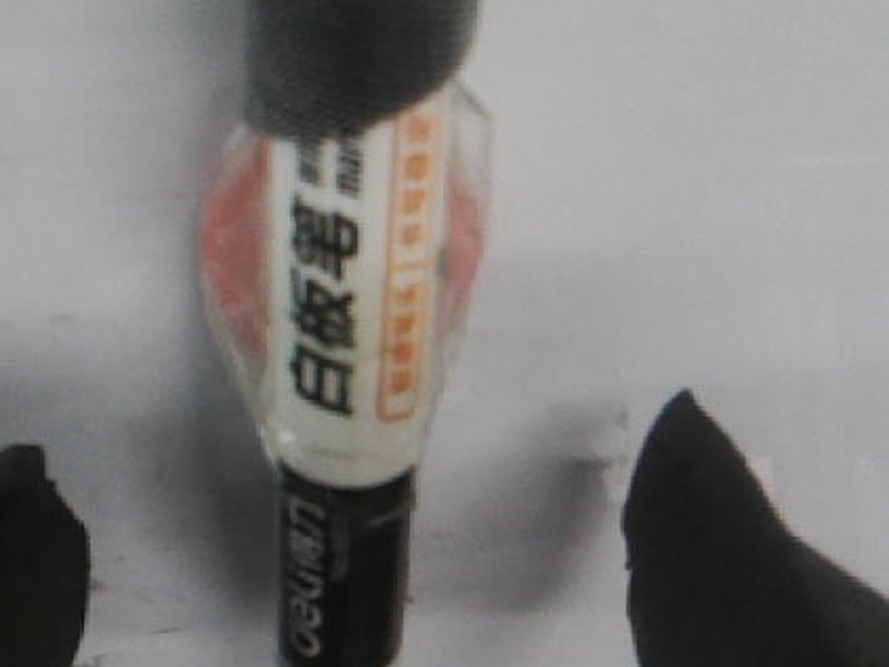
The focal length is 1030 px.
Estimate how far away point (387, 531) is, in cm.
10.4
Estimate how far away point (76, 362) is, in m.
0.12
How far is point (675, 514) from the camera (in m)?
0.10
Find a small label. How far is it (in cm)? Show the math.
Location: (345, 535)
Opposite edges: (282, 573), (403, 579)
Size in the image = √((403 − 282)² + (579 − 573)²) = 121 px
Real size ≈ 1.3 cm
Distance from the camera = focal length × real size / size in the image = 1030 × 1.3 / 121 = 11.1 cm
